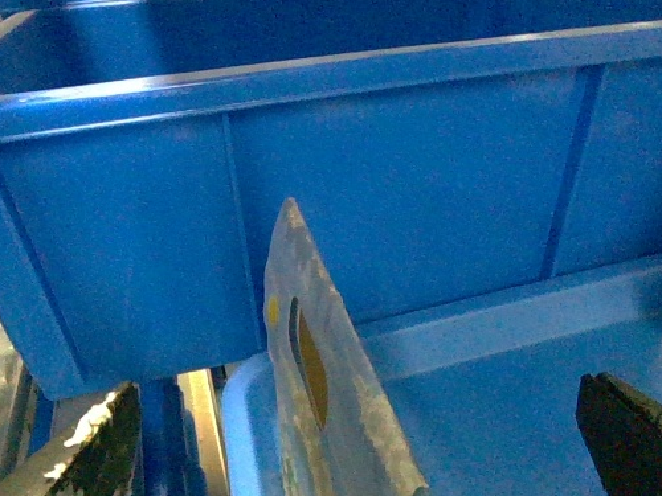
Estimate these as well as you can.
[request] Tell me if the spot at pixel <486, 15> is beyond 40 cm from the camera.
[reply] yes
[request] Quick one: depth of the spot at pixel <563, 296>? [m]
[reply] 0.332 m
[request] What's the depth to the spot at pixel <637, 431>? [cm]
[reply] 8.6 cm
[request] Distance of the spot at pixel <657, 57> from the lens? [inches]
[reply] 11.1 in
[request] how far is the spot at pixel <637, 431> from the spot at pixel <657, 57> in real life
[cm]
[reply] 26.4 cm
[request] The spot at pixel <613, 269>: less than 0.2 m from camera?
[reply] no
